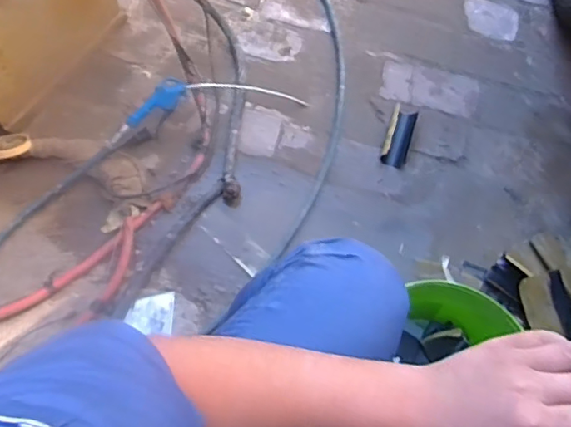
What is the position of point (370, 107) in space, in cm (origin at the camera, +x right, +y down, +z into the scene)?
(18.7, -23.3, 119.7)

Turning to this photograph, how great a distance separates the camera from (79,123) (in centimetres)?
117.2

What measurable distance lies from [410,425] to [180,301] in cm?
70.9

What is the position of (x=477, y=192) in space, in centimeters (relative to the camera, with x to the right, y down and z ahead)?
(40.2, -4.4, 114.4)

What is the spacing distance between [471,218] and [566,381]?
0.771 m

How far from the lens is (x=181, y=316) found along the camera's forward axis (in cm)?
105.1

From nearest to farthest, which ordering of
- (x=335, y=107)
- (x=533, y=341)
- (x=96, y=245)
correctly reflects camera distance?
(x=533, y=341)
(x=96, y=245)
(x=335, y=107)

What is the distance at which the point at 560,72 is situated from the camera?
1199 mm

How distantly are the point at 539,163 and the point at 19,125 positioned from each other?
3.658 ft

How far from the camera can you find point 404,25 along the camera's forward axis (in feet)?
4.150

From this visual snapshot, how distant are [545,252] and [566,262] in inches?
1.91

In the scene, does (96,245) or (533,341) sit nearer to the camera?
(533,341)

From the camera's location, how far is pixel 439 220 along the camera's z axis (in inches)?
44.29

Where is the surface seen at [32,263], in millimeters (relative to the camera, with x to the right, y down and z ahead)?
(-491, 98, 1057)

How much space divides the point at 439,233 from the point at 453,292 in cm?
25.9

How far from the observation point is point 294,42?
1.262m

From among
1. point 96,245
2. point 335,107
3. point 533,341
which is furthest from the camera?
point 335,107

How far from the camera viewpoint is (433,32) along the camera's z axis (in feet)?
4.093

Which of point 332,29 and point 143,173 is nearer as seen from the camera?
point 143,173

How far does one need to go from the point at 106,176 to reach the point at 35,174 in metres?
0.159

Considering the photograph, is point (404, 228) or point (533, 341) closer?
point (533, 341)

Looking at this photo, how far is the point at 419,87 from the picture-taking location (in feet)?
3.982

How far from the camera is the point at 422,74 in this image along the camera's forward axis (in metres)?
1.223
